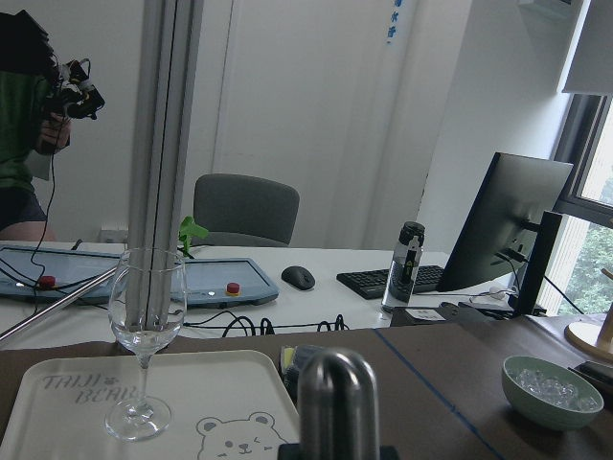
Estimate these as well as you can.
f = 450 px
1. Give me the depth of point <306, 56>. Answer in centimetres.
260.0
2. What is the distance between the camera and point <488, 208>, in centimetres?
92.0
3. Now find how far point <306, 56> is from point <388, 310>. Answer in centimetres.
192.2
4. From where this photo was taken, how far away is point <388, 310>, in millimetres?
1136
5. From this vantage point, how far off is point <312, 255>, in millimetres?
1465
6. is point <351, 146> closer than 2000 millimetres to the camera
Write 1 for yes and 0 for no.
0
